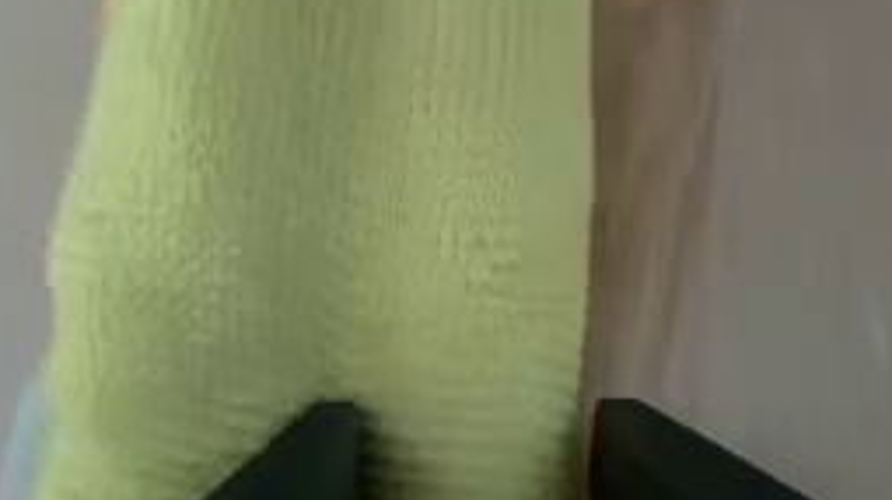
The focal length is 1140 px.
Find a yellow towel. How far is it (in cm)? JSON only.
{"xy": [320, 246], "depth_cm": 10.2}
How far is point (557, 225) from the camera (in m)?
0.10
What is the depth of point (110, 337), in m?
0.10
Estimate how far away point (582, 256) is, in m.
0.11
